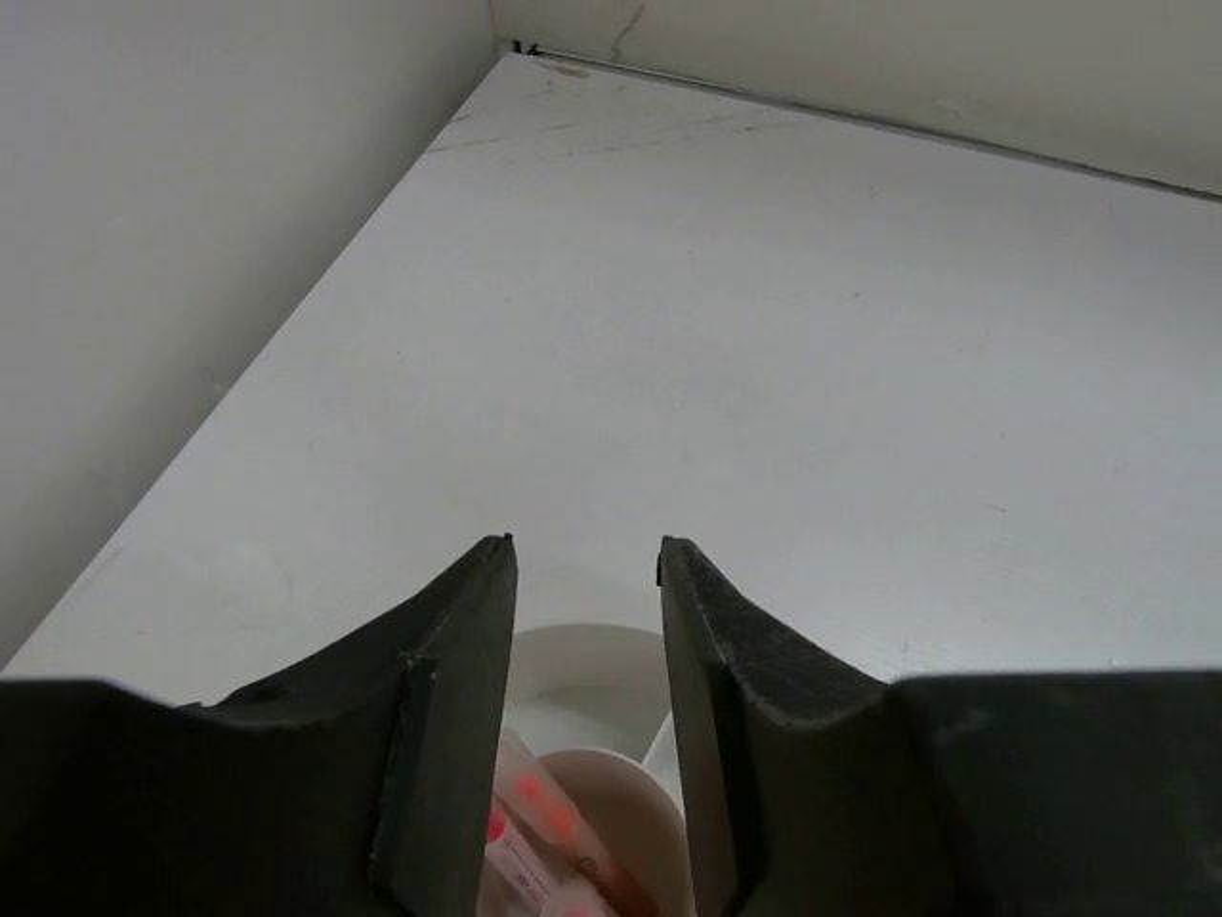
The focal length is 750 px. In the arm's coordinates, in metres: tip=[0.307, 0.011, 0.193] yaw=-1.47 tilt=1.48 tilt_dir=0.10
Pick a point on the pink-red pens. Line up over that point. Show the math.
Pink-red pens: pixel (548, 814)
Spot straight below the gripper: (603, 694)
Gap right in the image ≈ -0.013 m
Gap up in the image ≈ -0.038 m
Image right, in the arm's axes = (cos(yaw), sin(yaw)) = (cos(-1.47), sin(-1.47)) = (0.101, -0.995)
Image up, in the arm's axes = (-sin(yaw), cos(yaw)) = (0.995, 0.101)
Move = gap right · image right + gap up · image up = -0.013 · (0.101, -0.995) + (-0.038) · (0.995, 0.101) = (-0.039, 0.009) m
Goal = tip + move = (0.307, 0.011) + (-0.039, 0.009) = (0.268, 0.020) m
Distance to move = √((-0.039)² + 0.009²) = 0.040 m
Already lined up (within 0.02 m)? 0.040 ≥ 0.02, so no
